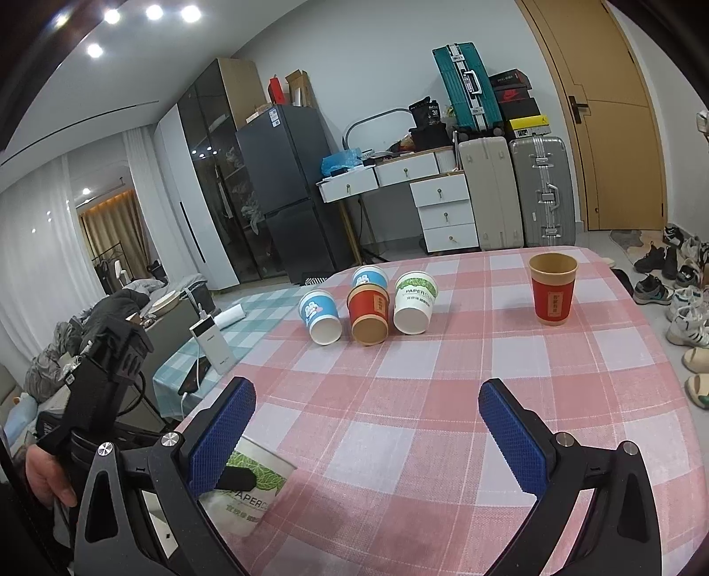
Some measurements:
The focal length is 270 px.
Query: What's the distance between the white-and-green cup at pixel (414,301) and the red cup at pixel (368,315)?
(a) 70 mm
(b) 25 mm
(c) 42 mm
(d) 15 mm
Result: a
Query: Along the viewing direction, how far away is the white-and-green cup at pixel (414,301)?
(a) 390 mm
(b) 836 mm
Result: a
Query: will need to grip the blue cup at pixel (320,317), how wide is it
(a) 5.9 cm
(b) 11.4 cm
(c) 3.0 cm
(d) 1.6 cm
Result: a
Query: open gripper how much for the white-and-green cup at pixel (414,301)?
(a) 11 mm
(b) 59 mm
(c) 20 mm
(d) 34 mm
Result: b
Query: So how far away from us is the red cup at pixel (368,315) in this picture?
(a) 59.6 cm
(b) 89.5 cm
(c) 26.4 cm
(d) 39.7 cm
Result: d
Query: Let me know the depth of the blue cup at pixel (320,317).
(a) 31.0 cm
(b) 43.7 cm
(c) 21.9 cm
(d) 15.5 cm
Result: b
